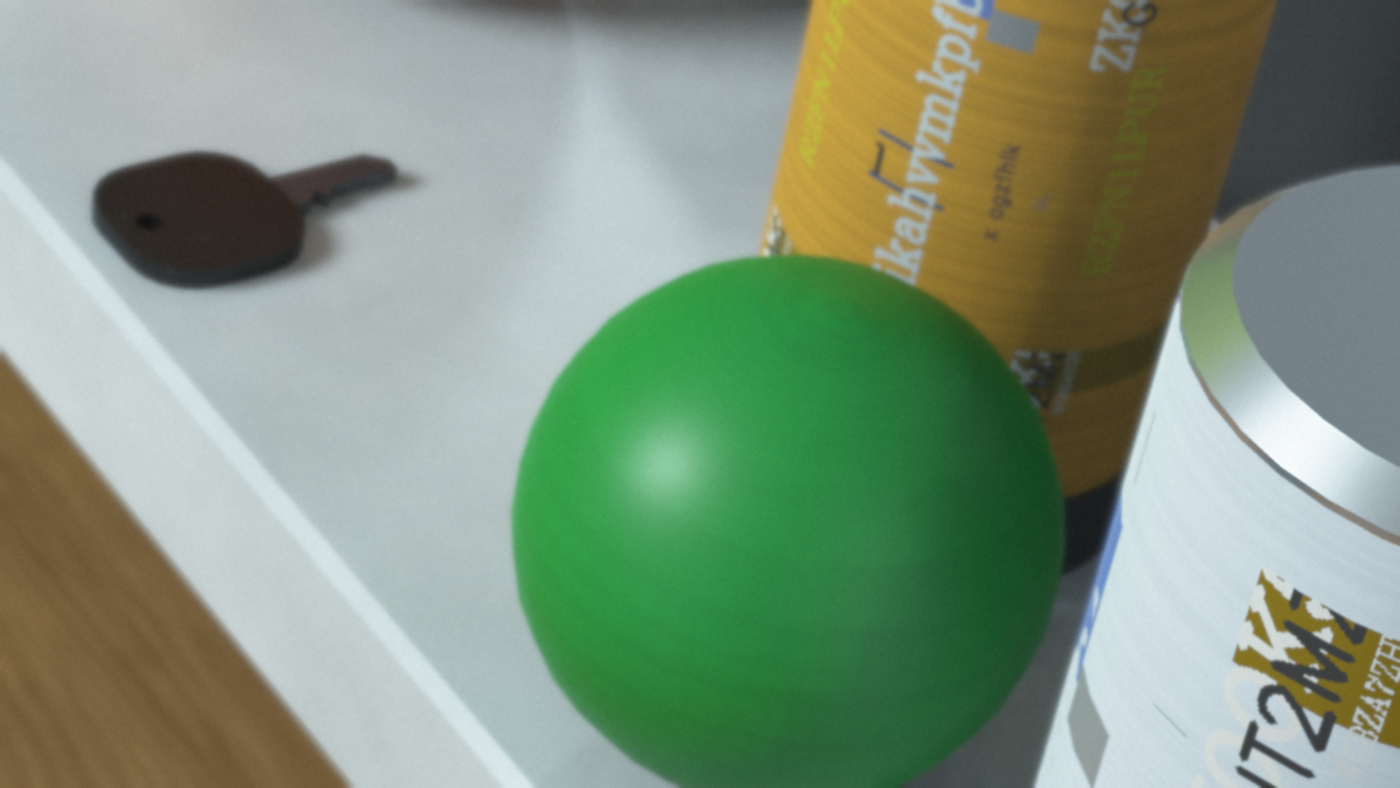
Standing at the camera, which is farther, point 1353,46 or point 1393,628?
point 1353,46

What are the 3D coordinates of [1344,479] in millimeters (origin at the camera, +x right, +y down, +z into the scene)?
(58, 8, 369)

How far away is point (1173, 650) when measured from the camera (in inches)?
15.40

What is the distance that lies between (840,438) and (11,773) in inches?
54.59

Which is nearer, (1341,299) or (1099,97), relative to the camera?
(1341,299)

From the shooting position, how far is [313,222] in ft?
1.917

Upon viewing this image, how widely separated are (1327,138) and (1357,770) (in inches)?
9.08

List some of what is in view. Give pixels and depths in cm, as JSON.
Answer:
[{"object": "ball", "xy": [787, 527], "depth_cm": 45.7}]

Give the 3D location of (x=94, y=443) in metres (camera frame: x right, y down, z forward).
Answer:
(-0.086, 0.007, 0.575)

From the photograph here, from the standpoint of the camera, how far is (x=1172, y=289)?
52.5 centimetres

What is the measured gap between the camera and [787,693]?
46.2 cm

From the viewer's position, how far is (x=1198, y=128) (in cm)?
50.6

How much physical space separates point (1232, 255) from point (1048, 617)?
4.01 inches

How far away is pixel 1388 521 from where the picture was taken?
0.367 meters

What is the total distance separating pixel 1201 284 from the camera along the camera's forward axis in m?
0.391

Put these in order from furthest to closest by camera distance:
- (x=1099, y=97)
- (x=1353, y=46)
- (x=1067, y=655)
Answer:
1. (x=1353, y=46)
2. (x=1067, y=655)
3. (x=1099, y=97)

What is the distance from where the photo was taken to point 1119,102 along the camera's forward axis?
49.6 cm

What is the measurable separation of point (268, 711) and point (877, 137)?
4.532 feet
